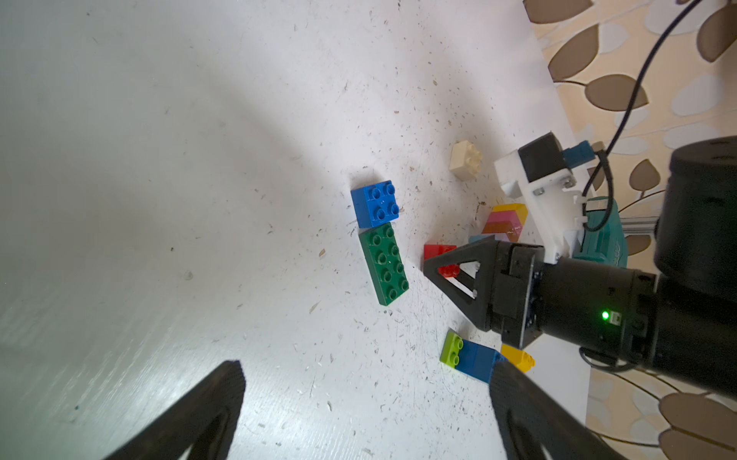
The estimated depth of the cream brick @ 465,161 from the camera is 0.292 m.
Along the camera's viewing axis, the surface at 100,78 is 0.129 m out.
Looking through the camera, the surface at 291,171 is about 0.187 m away.
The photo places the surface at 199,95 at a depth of 0.154 m.
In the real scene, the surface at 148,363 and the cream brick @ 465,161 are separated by 0.310 m, point to point.
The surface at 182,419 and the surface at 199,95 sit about 0.159 m from each other.
